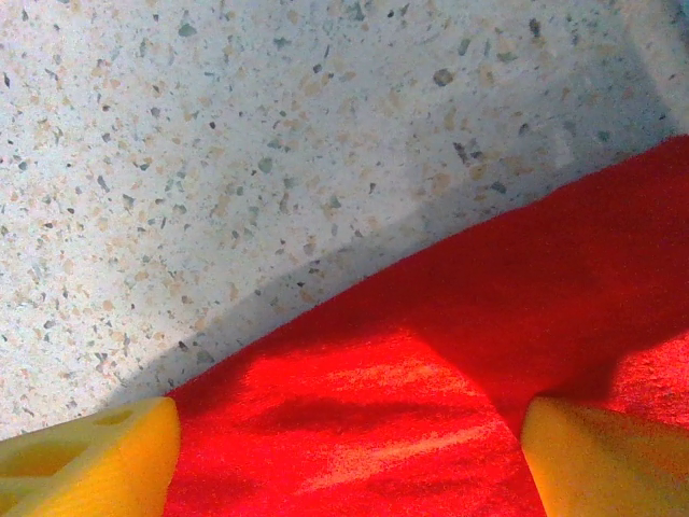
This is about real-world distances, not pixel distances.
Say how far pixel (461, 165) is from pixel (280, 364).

around 6.0 cm

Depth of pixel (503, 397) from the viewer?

around 8.9 cm

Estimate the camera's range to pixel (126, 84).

around 10.2 cm

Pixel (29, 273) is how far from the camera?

around 12.5 cm

